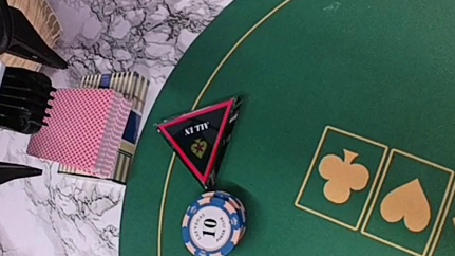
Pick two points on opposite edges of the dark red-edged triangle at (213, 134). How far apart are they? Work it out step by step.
Physical span ≈ 4.6 cm
Edges: (180, 159), (234, 119)
Span in the image = √((234 - 180)² + (159 - 119)²) = 67 px
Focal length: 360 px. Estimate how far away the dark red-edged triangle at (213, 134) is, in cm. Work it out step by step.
Depth = focal length × physical span / span in the image = 360 × 4.6 / 67 = 24.7 cm
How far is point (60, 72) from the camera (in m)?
0.355
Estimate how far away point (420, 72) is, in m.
0.208
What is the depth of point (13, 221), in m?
0.335
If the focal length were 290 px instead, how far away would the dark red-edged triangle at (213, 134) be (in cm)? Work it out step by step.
Depth = focal length × physical span / span in the image = 290 × 4.6 / 67 = 19.9 cm
